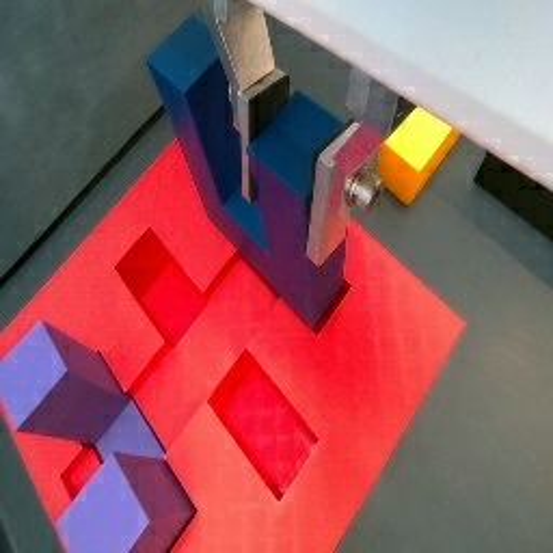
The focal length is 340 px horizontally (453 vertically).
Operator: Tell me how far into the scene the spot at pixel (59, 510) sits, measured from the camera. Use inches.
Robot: 7.8 in
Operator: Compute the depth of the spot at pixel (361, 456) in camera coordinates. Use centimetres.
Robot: 18.8 cm
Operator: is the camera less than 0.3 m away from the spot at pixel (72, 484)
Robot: Yes
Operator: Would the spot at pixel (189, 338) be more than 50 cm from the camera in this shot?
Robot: No
